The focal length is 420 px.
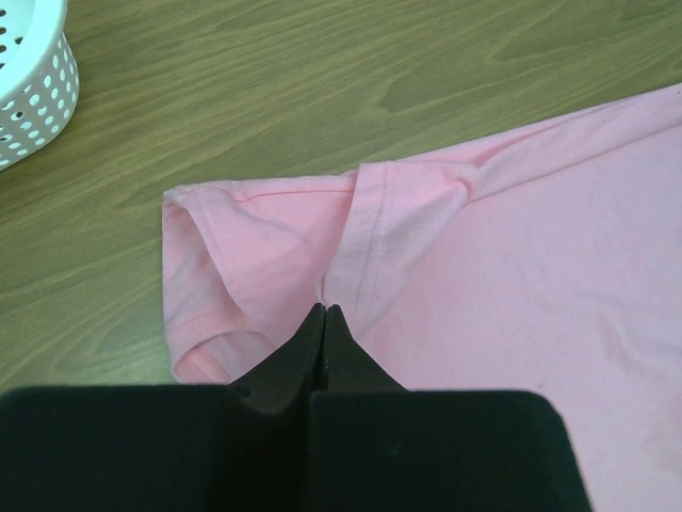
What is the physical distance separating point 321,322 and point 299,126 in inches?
8.05

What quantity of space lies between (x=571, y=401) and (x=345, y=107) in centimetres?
26.8

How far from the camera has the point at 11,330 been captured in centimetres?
24.0

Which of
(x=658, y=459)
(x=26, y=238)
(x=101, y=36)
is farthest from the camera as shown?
(x=658, y=459)

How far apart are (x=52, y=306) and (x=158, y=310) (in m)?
0.06

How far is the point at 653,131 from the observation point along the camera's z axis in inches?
13.64

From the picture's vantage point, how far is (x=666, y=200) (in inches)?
13.36

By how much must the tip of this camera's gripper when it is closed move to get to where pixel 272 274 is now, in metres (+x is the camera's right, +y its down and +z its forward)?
(-0.039, -0.008, 0.113)

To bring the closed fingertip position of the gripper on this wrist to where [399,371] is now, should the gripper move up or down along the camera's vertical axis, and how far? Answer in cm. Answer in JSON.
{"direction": "down", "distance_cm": 5.7}

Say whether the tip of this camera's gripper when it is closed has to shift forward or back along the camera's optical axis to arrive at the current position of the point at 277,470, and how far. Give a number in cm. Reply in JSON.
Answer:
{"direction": "back", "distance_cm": 9.3}

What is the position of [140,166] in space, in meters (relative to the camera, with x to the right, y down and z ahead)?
(-0.132, -0.061, 0.267)

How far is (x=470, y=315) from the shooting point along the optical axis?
0.29 meters

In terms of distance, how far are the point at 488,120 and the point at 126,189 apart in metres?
0.27

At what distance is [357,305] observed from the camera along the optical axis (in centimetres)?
26.8

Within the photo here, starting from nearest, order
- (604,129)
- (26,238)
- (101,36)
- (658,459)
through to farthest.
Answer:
(26,238) < (101,36) < (658,459) < (604,129)

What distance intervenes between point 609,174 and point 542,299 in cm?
12.1

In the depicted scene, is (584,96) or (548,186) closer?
(548,186)

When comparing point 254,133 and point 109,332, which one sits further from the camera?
point 254,133

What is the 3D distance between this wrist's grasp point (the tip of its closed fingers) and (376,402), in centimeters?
11.8

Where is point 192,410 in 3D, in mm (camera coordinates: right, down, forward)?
(-12, 11, 32)

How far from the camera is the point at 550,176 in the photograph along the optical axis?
0.32 m

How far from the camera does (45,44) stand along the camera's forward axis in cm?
18.2

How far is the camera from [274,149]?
285 millimetres

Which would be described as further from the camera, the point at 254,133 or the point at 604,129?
the point at 604,129

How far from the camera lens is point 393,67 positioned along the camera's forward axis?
312mm

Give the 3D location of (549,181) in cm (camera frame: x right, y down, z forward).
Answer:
(15.8, -6.2, 31.9)

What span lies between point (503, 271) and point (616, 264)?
9.9cm
